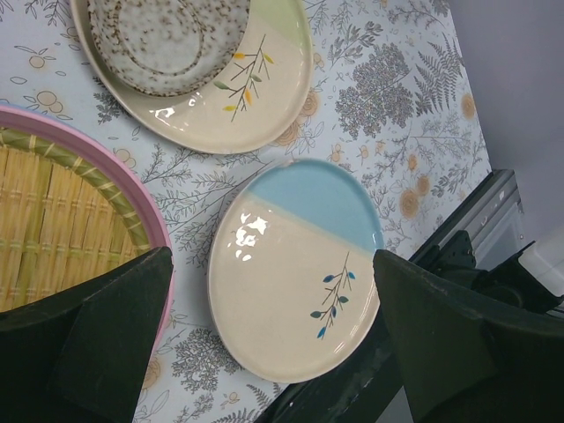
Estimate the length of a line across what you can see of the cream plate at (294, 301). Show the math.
Actual size ~ 20.2 cm
Edges: (286, 382), (302, 160)
Apparent size = sqrt((302 - 286)**2 + (382 - 160)**2) = 223 px
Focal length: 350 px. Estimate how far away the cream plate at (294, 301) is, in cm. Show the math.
Depth = focal length * actual size / apparent size = 350 * 20.2 / 223 = 31.7 cm
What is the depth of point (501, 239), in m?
0.612
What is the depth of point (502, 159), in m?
0.615
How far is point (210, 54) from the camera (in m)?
0.281
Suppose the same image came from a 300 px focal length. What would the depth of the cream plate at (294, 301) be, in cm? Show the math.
Depth = focal length * actual size / apparent size = 300 * 20.2 / 223 = 27.2 cm
